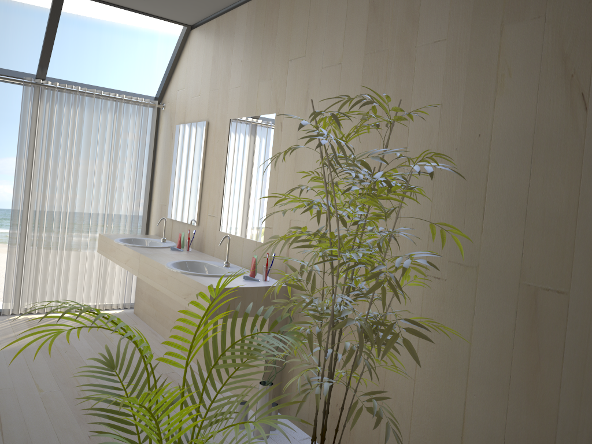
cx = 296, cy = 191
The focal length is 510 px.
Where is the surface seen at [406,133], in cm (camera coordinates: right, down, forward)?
(52, -27, 242)

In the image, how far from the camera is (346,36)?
284cm

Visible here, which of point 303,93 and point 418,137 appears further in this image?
point 303,93

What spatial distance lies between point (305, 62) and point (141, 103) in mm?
2419

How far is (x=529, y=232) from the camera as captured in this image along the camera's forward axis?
1.88m

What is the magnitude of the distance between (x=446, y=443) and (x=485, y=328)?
20.8 inches

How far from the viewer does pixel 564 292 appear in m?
1.76

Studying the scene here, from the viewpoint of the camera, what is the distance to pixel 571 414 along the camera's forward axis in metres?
1.71

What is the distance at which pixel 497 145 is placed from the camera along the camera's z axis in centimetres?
202

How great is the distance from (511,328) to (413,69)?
1.22m

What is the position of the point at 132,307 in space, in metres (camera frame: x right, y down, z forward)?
(-1.65, 1.18, 5.17)

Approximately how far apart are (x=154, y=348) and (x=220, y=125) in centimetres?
184

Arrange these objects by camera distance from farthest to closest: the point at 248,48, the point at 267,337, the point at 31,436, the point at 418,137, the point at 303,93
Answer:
the point at 248,48 > the point at 303,93 > the point at 31,436 > the point at 418,137 > the point at 267,337

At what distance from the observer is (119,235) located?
15.7 ft

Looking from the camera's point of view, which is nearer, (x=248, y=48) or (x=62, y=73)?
(x=248, y=48)

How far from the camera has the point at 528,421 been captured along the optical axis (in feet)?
6.00

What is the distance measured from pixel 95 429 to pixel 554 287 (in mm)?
2340

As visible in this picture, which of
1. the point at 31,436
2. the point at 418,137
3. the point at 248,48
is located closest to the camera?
the point at 418,137

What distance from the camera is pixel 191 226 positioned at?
172 inches

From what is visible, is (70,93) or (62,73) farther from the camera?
(62,73)

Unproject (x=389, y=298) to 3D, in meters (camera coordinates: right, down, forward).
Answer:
(0.44, 0.51, 2.43)

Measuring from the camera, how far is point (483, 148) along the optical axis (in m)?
2.07

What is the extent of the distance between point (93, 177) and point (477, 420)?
3933 mm
